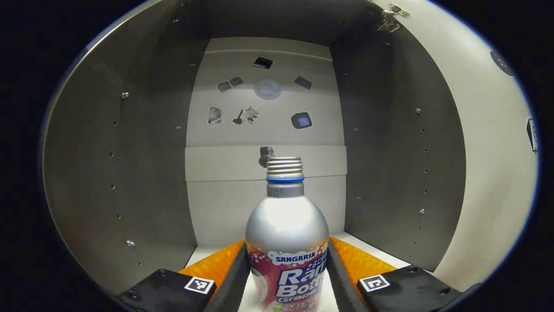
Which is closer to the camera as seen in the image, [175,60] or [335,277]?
[335,277]

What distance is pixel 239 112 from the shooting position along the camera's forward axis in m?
0.342

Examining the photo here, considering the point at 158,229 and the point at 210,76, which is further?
the point at 210,76

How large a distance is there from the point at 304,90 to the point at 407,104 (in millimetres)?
251

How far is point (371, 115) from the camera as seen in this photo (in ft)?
0.862

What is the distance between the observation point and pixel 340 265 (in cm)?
8.2

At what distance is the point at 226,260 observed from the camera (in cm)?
9.4

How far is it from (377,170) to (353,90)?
0.198m

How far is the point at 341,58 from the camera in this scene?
0.333m

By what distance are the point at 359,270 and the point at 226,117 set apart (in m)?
0.354

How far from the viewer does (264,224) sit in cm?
9.8

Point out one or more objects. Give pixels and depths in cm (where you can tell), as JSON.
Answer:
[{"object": "cabinet", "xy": [125, 146]}, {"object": "bottle", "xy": [287, 246], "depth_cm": 8.7}]

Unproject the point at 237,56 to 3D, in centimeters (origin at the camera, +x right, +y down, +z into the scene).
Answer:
(-10.7, -29.4, 35.6)

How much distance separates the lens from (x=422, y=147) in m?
0.160

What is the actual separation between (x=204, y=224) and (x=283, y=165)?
0.916 feet

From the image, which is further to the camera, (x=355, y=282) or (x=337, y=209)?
(x=337, y=209)

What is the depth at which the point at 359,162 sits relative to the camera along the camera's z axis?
0.301 meters

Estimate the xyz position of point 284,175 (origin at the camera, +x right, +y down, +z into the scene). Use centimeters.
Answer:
(0.5, 1.4, 10.8)
